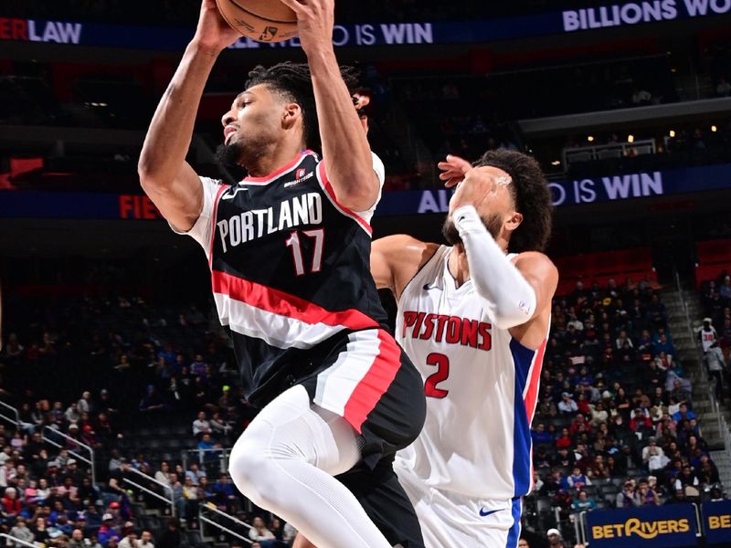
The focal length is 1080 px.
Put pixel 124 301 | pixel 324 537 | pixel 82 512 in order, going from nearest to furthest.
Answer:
pixel 324 537 < pixel 82 512 < pixel 124 301

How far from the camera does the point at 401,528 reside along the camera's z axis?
11.6ft

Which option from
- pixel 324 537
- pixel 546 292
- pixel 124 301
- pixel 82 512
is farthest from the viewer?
pixel 124 301

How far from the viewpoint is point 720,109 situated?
1053 inches

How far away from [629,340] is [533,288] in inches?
719

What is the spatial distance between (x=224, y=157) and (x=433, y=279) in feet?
4.40

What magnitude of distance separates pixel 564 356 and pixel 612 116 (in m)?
7.98

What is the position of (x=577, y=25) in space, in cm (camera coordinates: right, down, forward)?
(515, -604, 2608)

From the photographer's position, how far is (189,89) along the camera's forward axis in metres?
3.49

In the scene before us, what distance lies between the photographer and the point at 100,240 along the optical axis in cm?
2525

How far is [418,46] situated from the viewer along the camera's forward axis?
26.2m

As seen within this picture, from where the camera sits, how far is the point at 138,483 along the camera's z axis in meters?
16.2

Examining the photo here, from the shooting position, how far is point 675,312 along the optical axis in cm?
2466

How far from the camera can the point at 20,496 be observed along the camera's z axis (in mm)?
14266

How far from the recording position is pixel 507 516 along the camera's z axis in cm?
447

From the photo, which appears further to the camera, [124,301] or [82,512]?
[124,301]

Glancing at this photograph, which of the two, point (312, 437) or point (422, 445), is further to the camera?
point (422, 445)

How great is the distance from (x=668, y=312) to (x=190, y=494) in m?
13.4

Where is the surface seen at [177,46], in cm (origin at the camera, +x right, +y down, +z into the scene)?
(-429, -521, 2456)

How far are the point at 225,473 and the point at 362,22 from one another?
1293 cm

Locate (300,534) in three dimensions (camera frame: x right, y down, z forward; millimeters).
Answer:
(-226, 901, 3715)

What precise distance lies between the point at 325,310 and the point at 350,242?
260 millimetres

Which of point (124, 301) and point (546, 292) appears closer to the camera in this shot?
point (546, 292)
